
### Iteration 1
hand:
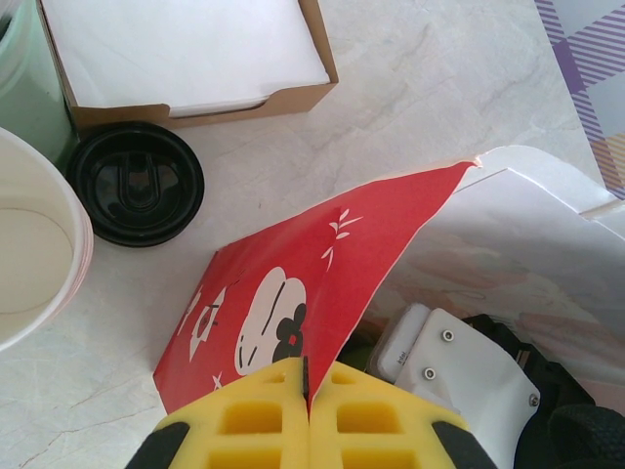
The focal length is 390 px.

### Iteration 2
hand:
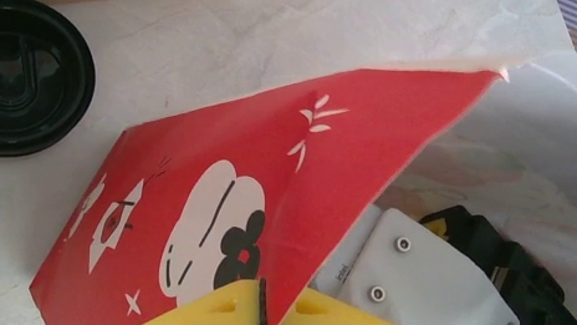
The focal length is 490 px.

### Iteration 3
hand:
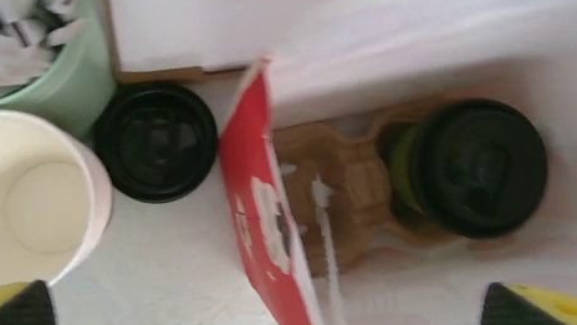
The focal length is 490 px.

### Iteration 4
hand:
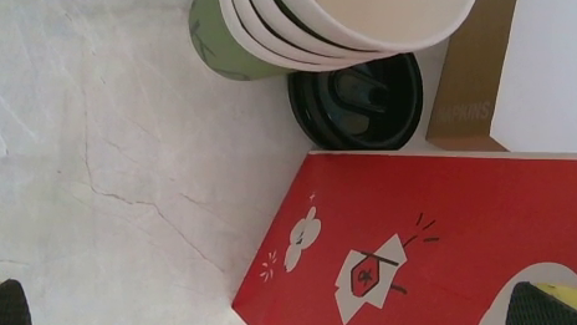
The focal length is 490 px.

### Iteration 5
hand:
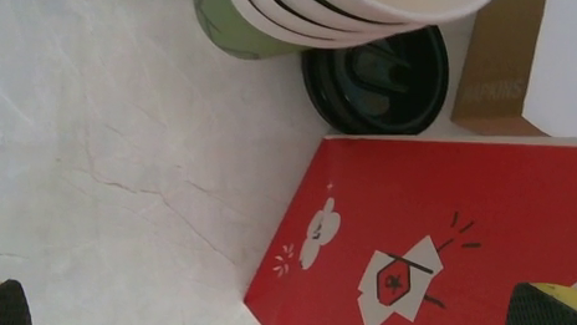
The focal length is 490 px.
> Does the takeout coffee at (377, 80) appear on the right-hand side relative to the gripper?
yes
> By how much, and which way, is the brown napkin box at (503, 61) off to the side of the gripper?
Probably 151 millimetres right.
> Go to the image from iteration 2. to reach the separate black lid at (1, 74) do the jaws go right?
no
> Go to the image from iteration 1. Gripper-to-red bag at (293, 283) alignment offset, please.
The offset is 5 millimetres left and 5 millimetres up.
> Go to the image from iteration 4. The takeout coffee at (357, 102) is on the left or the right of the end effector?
The takeout coffee at (357, 102)? right.
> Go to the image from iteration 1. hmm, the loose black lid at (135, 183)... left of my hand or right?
Going by the photo, left.
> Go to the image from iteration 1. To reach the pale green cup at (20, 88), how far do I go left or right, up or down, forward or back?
127 millimetres left, 57 millimetres up and 112 millimetres forward.
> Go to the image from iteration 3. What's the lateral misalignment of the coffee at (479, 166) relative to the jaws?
130 millimetres right, approximately.
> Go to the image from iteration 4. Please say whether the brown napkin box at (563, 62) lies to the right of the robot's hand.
yes
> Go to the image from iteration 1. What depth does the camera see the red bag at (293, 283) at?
Somewhere near 122 millimetres.
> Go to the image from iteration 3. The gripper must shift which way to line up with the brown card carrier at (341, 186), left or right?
The answer is right.
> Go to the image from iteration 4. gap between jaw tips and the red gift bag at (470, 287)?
My estimate: 96 millimetres.
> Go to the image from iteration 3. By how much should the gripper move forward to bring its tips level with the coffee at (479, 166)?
185 millimetres or so.
